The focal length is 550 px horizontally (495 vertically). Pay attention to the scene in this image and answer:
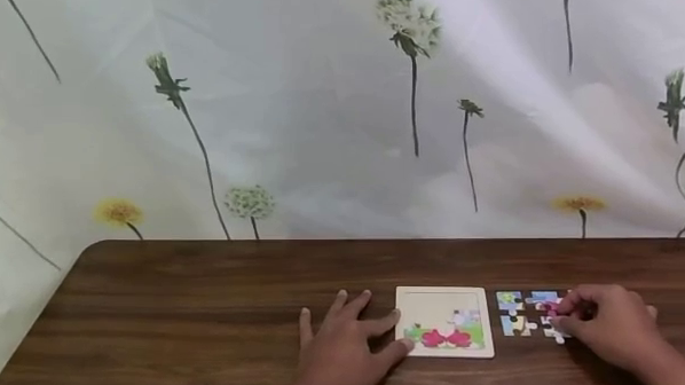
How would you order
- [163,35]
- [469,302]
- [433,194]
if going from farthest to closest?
1. [433,194]
2. [469,302]
3. [163,35]

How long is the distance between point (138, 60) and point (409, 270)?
43.0 centimetres

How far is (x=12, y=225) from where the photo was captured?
2.174 ft

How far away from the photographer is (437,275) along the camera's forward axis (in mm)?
708

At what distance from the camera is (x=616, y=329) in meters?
0.530

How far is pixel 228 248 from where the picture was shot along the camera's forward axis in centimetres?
80.9

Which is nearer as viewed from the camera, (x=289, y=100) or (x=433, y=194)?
(x=289, y=100)

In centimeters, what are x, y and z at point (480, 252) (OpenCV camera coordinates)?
(19.1, 9.3, 74.9)

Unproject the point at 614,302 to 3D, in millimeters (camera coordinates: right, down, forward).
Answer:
(283, 127, 561)

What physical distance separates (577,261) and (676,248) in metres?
0.139

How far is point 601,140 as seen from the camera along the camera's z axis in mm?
636

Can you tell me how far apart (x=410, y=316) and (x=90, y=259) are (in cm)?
46.9

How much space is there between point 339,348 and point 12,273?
39.0 cm

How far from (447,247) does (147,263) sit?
0.421 metres

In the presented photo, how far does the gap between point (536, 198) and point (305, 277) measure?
32.5cm

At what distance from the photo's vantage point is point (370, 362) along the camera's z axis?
21.80 inches

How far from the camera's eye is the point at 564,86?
0.597 m

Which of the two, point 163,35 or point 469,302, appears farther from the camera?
point 469,302

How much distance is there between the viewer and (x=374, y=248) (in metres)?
0.782

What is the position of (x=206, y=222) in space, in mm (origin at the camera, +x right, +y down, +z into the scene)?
(-188, 46, 769)

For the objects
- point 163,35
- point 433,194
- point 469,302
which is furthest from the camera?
point 433,194

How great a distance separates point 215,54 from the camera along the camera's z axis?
60.4cm
